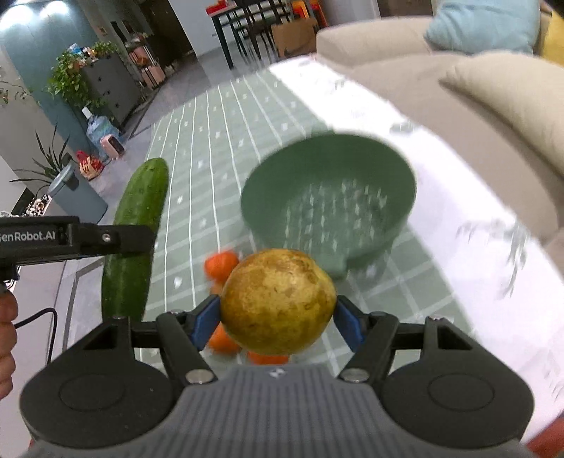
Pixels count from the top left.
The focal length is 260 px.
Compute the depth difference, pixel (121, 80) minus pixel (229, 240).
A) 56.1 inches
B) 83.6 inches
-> B
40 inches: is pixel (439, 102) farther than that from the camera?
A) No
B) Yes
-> A
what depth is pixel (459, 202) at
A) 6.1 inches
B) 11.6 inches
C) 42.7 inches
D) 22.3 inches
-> B
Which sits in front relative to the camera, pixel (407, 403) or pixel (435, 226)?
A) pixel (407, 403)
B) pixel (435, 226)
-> A
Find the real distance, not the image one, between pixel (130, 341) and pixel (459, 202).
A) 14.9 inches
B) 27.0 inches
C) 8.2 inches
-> A
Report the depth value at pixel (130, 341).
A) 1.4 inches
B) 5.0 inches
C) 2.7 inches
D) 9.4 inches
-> C
